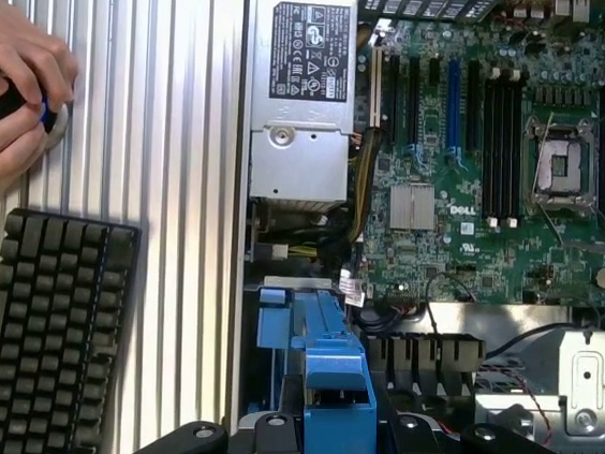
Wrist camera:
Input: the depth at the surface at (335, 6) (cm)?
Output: 27.2 cm.
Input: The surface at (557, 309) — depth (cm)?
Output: 44.1 cm.
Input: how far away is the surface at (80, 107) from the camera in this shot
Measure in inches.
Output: 16.6 in.
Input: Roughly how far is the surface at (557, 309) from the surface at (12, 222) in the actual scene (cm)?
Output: 54.5 cm.
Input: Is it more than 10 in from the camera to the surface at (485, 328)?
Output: Yes.
